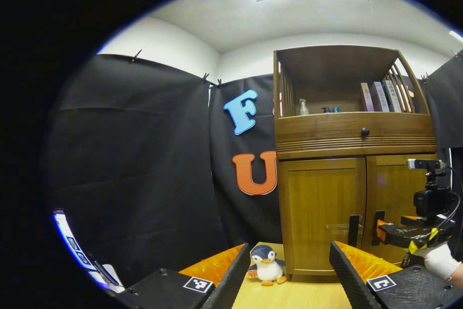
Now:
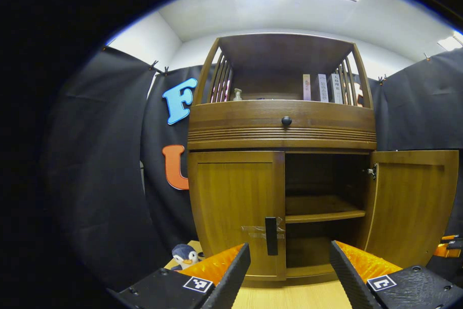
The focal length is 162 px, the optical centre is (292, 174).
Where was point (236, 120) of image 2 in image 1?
[321, 132]
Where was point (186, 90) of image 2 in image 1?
[247, 101]
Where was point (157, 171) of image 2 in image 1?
[227, 178]
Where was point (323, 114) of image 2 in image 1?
[392, 123]
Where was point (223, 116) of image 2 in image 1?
[307, 128]
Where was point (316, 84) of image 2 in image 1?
[374, 92]
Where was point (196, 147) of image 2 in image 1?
[286, 157]
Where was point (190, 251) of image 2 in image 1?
[269, 251]
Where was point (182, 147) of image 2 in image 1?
[252, 156]
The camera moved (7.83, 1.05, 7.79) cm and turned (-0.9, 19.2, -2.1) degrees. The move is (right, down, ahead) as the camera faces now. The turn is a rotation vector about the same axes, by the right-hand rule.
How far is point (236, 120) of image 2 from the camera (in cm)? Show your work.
In image 1: (321, 132)
Lens distortion: too large to triangulate
Depth ≈ 38.4 cm
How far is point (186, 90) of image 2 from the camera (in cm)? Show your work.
In image 1: (247, 101)
Lens distortion: too large to triangulate
Depth ≈ 71.4 cm
